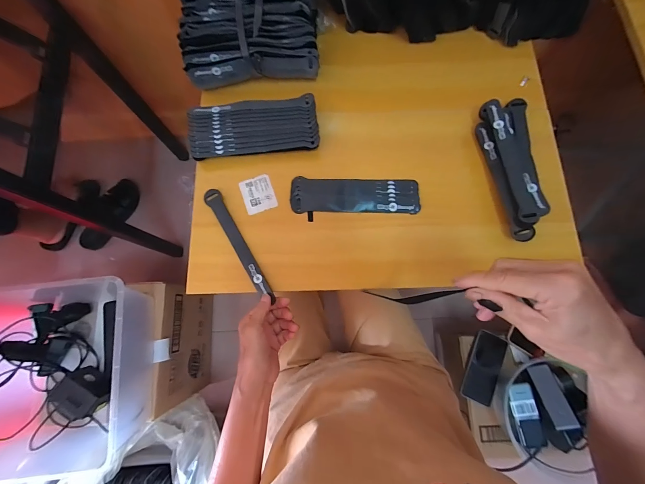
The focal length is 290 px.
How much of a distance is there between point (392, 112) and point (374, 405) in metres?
0.46

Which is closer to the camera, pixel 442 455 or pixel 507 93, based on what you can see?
pixel 442 455

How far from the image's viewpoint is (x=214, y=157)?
46.1 cm

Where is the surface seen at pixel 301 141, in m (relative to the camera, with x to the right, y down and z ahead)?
(-0.034, -0.159, 0.453)

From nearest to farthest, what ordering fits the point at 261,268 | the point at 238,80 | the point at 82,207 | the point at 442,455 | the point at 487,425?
the point at 442,455
the point at 261,268
the point at 238,80
the point at 487,425
the point at 82,207

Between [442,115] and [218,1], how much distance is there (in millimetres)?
403

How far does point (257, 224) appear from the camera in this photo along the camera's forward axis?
17.43 inches

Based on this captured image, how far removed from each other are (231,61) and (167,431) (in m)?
0.78

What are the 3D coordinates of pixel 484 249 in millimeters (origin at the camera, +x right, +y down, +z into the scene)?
(244, 12, 429)

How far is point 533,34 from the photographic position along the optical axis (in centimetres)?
50.3

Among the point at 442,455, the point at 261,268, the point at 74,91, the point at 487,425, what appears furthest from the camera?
the point at 74,91

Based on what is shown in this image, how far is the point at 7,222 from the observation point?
2.451 ft

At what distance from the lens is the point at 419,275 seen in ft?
1.38

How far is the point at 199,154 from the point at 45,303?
49.9 centimetres

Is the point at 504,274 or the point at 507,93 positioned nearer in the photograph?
the point at 504,274

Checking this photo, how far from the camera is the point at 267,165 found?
465 mm

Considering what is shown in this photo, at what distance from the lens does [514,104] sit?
0.47m

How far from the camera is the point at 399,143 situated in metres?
0.49

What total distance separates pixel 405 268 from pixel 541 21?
479mm

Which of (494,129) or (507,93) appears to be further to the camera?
(507,93)

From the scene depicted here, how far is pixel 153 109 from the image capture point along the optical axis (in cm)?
78.8

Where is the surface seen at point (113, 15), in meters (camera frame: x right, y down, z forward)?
(-0.469, -0.508, 0.642)

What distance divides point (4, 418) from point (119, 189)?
0.70 metres
